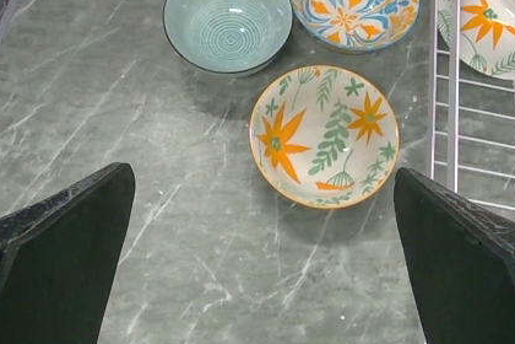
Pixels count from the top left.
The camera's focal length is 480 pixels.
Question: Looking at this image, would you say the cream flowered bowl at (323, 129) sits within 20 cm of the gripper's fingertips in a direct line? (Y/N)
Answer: N.

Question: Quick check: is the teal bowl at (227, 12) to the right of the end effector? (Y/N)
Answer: N.

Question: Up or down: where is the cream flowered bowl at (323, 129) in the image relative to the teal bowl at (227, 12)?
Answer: Down.

